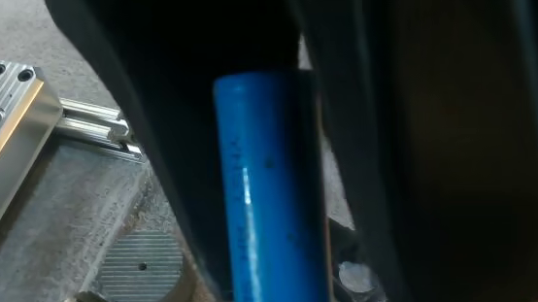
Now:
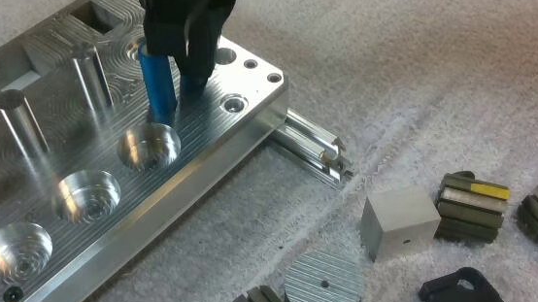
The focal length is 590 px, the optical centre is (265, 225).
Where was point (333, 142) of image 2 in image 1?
[117, 117]
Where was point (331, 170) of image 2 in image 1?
[129, 146]
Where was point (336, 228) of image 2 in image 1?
[151, 203]
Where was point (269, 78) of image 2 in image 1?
[20, 77]
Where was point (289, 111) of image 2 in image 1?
[63, 101]
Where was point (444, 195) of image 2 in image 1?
hidden
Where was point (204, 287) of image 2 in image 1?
out of view
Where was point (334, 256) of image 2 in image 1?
[145, 235]
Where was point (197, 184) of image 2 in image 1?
out of view
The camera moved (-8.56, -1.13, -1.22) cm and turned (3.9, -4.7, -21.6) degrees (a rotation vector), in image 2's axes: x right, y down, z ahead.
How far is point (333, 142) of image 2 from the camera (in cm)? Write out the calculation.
In image 1: (117, 117)
Lens distortion: small
Without the rotation = (117, 117) rotated by (-3.9, 4.7, 21.6) degrees = (209, 122)
Shift in x = 209 - 333 = -124 px
Pixels from centre = 209 - 265 = -56 px
Depth = (focal length × move right - pixels from centre × move ahead) / shift = (590 × (-8.56) - (-56) × (-1.22)) / (-124) = (-5050.4 - 68.32) / (-124) = -5118.72 / (-124) = 41.3 cm
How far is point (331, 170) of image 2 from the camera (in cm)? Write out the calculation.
In image 1: (129, 146)
Lens distortion: small
Without the rotation = (129, 146) rotated by (-3.9, 4.7, 21.6) degrees = (209, 152)
Shift in x = 209 - 331 = -122 px
Pixels from centre = 209 - 265 = -56 px
Depth = (focal length × move right - pixels from centre × move ahead) / shift = (590 × (-8.56) - (-56) × (-1.22)) / (-122) = (-5050.4 - 68.32) / (-122) = -5118.72 / (-122) = 42.0 cm
